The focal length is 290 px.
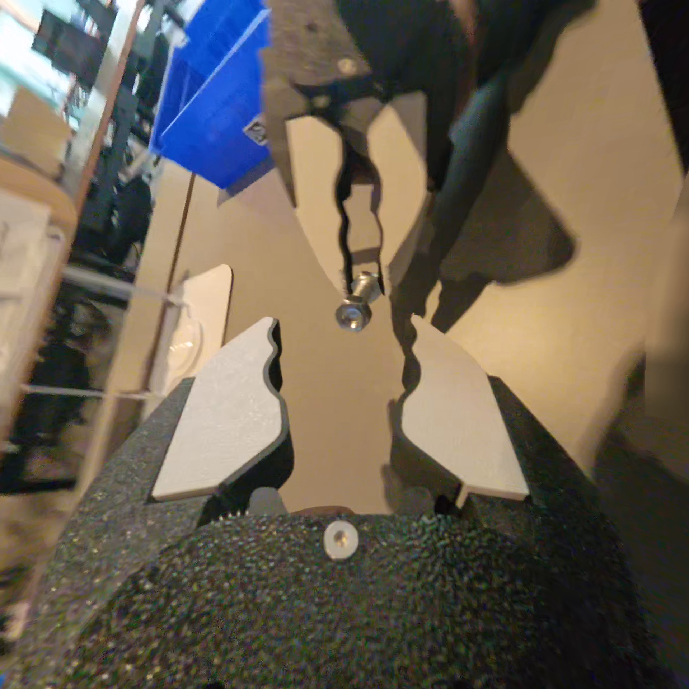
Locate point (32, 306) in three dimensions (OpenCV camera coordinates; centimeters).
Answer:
(-32.5, -3.9, 30.1)

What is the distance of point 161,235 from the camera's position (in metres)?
0.575

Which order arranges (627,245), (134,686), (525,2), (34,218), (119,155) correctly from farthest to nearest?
(119,155)
(34,218)
(525,2)
(627,245)
(134,686)

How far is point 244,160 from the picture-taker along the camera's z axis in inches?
16.02

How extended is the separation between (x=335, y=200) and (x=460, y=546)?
0.150 m

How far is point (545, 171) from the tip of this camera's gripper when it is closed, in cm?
17.2

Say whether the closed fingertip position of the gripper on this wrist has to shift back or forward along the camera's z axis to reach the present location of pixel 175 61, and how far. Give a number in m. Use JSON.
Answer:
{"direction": "forward", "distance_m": 0.290}

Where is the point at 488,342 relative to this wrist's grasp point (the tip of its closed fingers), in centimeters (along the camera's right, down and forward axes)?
(9.3, 1.0, 4.3)

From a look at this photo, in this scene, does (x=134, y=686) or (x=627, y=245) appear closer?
(x=134, y=686)

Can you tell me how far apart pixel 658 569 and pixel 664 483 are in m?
0.036

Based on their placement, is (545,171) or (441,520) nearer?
(441,520)

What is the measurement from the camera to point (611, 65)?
0.589ft

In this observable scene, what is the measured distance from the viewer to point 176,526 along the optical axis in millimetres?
54

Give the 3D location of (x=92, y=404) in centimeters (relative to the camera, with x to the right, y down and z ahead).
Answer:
(-210.6, 50.3, 241.8)

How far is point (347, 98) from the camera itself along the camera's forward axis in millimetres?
145

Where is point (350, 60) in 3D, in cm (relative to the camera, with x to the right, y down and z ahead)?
(0.3, -12.6, 12.8)

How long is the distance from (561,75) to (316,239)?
0.207 m

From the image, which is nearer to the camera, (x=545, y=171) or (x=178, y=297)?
(x=545, y=171)

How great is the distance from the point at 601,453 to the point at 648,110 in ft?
0.632

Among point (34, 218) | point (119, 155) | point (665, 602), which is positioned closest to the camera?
point (665, 602)

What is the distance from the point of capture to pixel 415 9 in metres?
0.118

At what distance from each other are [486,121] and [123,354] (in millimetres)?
641

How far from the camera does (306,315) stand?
28.7 cm

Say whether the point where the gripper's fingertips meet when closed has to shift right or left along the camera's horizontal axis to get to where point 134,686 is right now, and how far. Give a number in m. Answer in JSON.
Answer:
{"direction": "left", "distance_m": 0.025}

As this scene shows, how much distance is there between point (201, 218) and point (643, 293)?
0.547 metres

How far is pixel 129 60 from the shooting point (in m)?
1.752

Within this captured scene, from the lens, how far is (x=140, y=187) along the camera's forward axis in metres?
1.923
